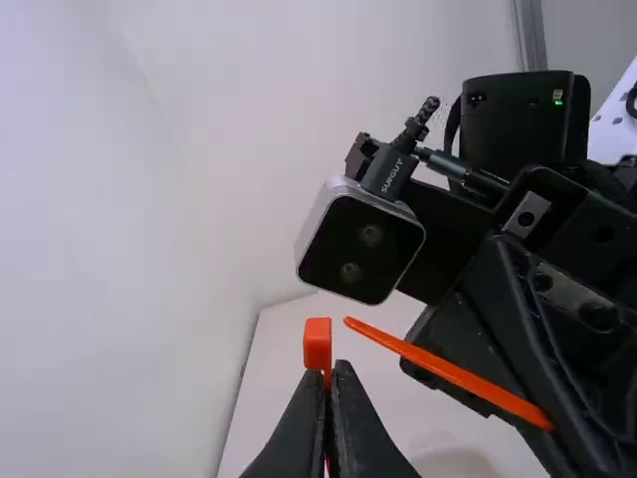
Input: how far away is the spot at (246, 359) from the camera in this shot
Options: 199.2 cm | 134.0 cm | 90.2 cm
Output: 90.2 cm
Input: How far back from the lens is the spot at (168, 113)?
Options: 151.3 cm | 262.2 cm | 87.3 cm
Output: 87.3 cm
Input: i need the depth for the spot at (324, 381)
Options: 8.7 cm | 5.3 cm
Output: 8.7 cm
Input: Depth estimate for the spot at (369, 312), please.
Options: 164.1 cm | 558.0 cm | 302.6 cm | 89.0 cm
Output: 89.0 cm
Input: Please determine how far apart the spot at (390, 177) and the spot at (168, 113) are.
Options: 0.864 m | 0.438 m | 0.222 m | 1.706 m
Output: 0.864 m
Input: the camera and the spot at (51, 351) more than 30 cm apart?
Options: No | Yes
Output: Yes
